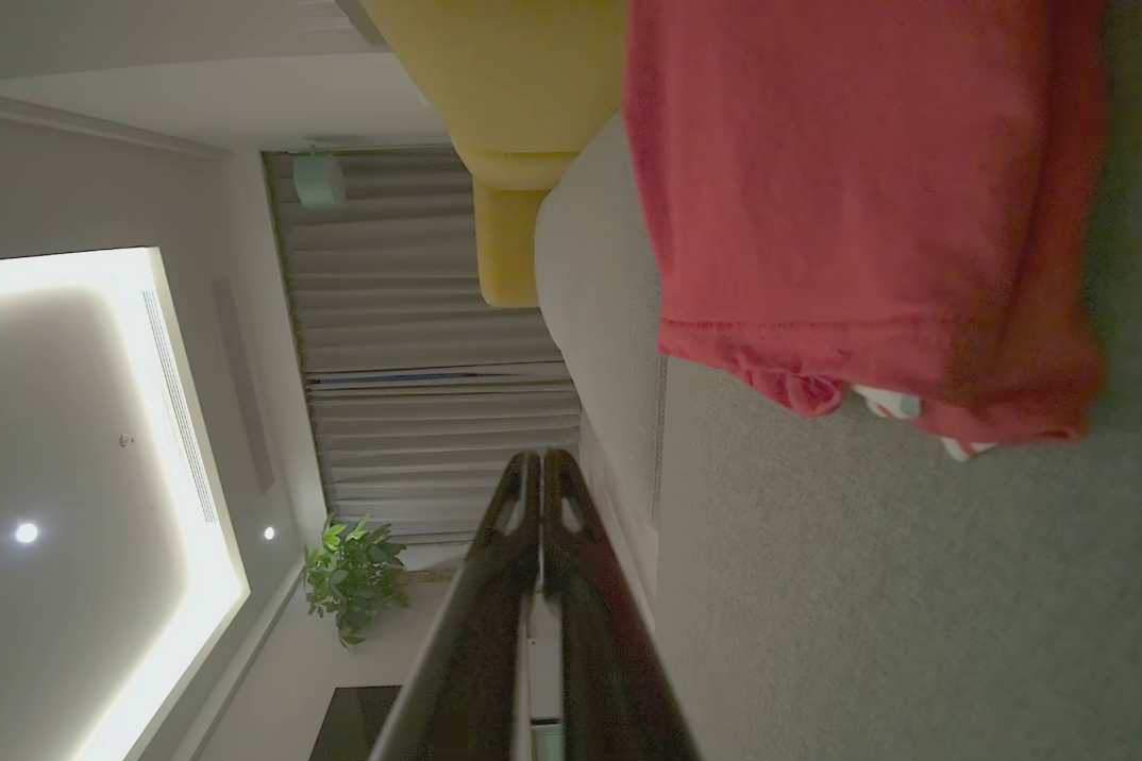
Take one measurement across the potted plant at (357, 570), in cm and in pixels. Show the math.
Physical size ~ 69.0 cm
Edges: (310, 608), (393, 542)
Apparent size = sqrt((393 - 310)**2 + (608 - 542)**2) = 106 px
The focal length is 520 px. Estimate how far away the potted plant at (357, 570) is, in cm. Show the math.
Distance = focal length * physical size / apparent size = 520 * 69.0 / 106 = 338.5 cm
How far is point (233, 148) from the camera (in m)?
3.130
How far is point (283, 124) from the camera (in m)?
2.512
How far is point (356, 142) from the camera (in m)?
3.127
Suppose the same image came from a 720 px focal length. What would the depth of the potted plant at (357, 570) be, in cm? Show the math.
Distance = focal length * physical size / apparent size = 720 * 69.0 / 106 = 468.7 cm
